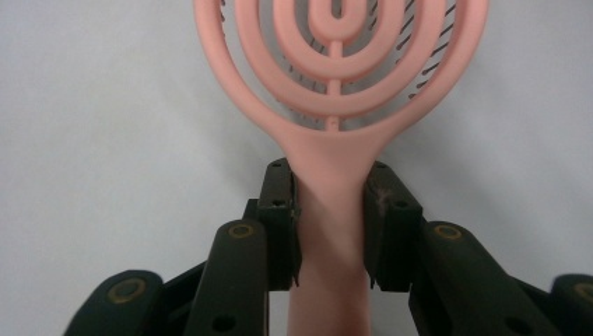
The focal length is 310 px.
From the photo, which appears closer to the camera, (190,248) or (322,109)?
(322,109)

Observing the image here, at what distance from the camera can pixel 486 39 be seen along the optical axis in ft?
0.442

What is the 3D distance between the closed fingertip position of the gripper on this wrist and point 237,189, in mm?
36

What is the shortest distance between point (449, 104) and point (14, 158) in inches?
7.20

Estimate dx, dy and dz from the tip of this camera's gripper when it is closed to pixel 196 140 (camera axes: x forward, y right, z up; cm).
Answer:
(1.4, -5.0, 1.8)

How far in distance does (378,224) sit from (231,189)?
6.9cm

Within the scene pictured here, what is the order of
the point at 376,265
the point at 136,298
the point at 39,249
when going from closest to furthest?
1. the point at 136,298
2. the point at 376,265
3. the point at 39,249

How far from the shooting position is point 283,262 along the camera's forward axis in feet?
0.243

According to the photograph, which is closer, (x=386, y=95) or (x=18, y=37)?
(x=386, y=95)

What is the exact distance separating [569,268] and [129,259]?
183mm

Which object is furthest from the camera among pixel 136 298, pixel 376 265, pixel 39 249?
pixel 39 249

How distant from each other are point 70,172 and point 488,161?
175 mm

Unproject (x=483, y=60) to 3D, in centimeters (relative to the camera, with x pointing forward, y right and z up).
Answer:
(13.4, 8.3, 4.7)

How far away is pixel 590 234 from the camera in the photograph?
0.130 m

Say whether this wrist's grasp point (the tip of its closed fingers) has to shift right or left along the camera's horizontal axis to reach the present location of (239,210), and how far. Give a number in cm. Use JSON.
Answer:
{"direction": "left", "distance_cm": 3.2}

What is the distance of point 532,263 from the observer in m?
0.128

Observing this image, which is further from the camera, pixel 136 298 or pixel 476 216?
pixel 476 216

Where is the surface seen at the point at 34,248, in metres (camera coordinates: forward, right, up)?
(0.120, -0.104, -0.032)

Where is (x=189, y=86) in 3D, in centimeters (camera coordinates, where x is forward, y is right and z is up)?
(12.8, -4.5, 3.4)

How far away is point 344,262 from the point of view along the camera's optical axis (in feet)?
0.269

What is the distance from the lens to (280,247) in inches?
2.87

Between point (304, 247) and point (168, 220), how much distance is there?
2.62 inches

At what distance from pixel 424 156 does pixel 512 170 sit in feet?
0.130

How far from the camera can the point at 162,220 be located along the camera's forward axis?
0.123 meters

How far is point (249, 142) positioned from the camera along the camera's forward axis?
5.00 inches

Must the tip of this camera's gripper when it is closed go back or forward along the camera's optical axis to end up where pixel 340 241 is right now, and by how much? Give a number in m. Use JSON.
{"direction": "back", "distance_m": 0.031}

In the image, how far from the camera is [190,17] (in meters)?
0.130
